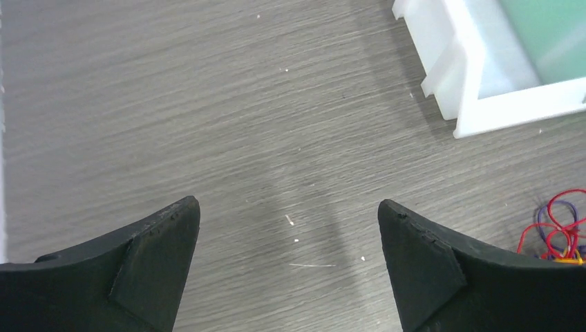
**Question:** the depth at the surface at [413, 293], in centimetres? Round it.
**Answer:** around 11 centimetres

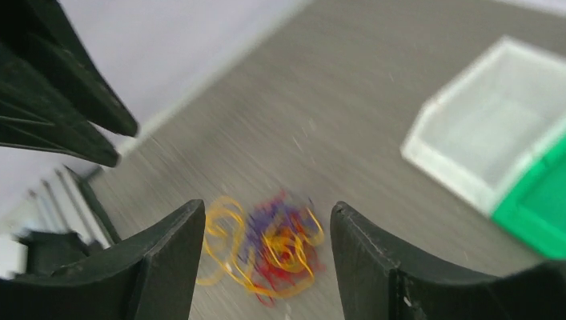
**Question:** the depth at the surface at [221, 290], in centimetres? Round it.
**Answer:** around 44 centimetres

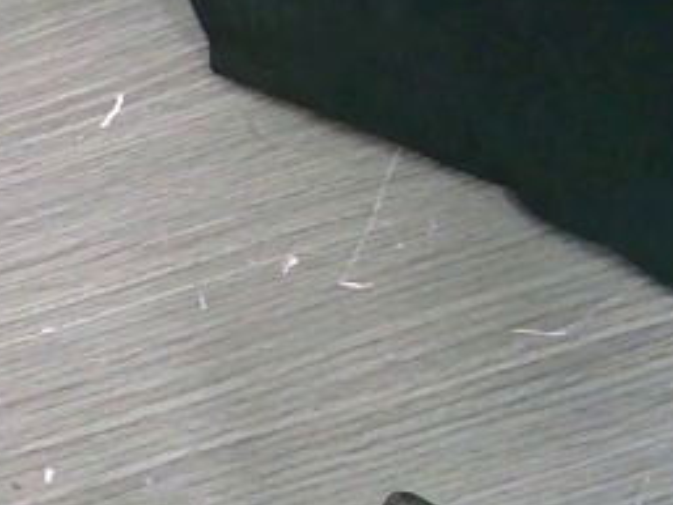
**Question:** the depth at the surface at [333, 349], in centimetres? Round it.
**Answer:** around 31 centimetres

